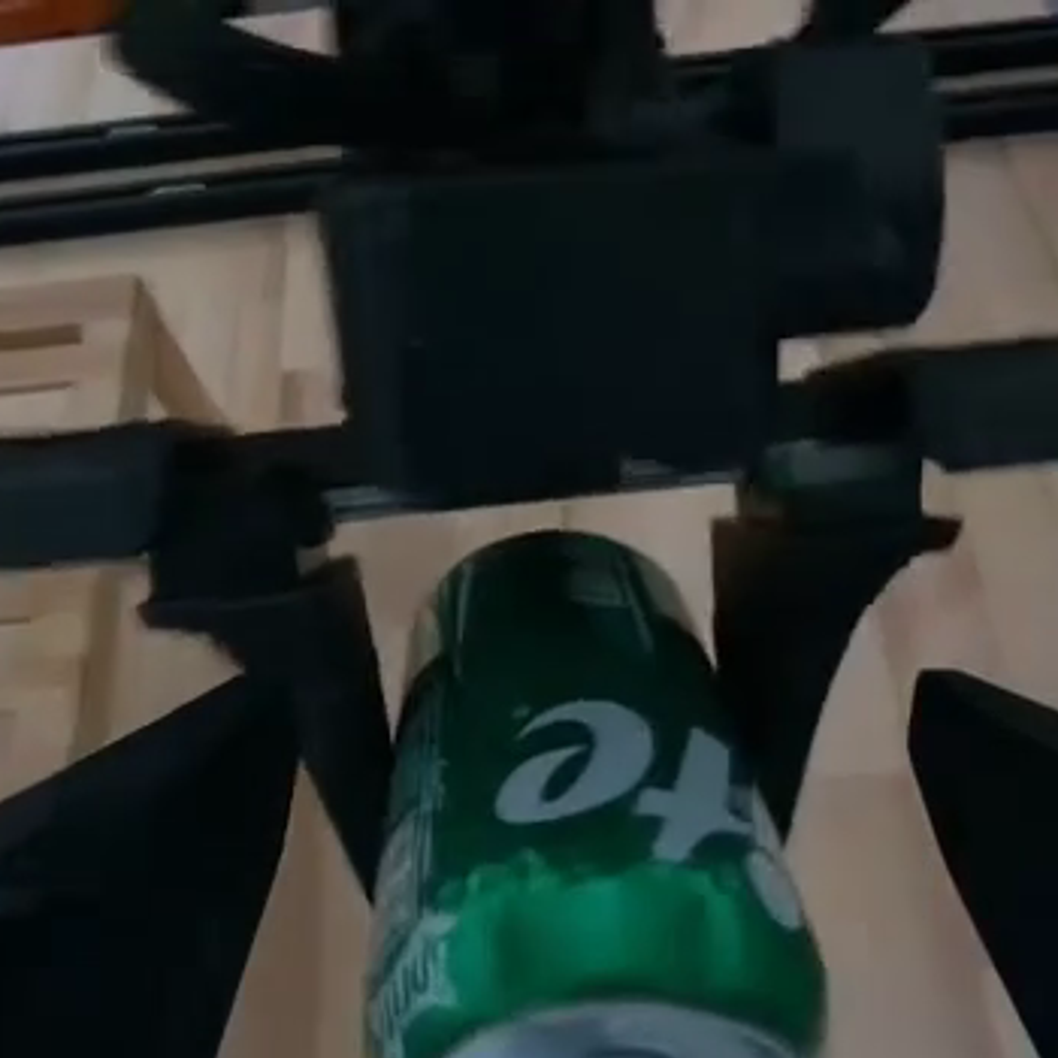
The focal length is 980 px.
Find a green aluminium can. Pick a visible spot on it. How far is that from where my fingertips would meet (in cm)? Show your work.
Where the fingertips would meet: pixel (632, 725), depth: about 11.0 cm
Green aluminium can: pixel (600, 962), depth: about 11.2 cm
Forward = object depth - fingertip depth = 11.2 - 11.0 = 0.2 cm
Right of the fingertips: about -0.3 cm
Down from the fingertips: about 2.8 cm
Distance = sqrt(forward^2 + right^2 + down^2) = sqrt(0.2^2 + (-0.3)^2 + 2.8^2) = 2.8 cm
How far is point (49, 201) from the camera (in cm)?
56.6
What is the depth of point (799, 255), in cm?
10.6
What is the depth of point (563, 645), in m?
0.163
